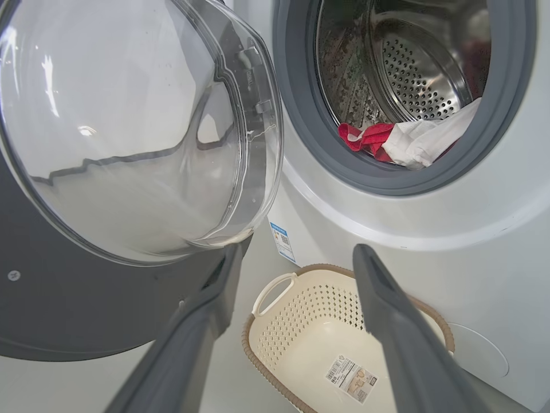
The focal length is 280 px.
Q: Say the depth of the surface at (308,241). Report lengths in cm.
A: Depth: 59.2 cm.
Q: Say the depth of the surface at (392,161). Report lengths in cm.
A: Depth: 41.2 cm.
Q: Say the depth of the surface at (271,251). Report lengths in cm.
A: Depth: 80.1 cm.
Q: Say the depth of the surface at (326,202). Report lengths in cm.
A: Depth: 50.0 cm.
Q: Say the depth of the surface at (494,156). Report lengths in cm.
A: Depth: 26.1 cm.
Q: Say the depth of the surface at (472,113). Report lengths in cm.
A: Depth: 32.6 cm.
